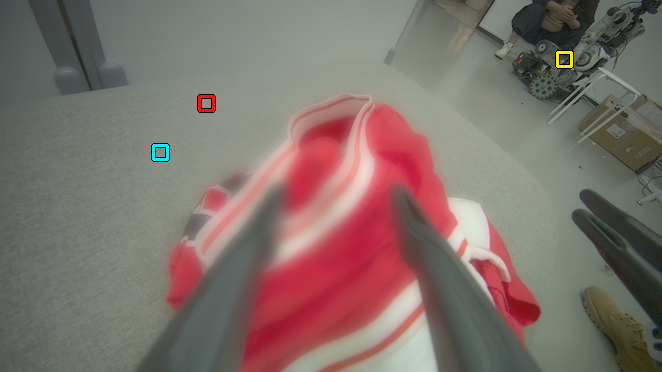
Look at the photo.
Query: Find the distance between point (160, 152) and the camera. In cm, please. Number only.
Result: 21.5
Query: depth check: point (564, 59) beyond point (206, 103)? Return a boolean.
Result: true
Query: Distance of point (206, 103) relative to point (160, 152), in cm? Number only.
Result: 9.2
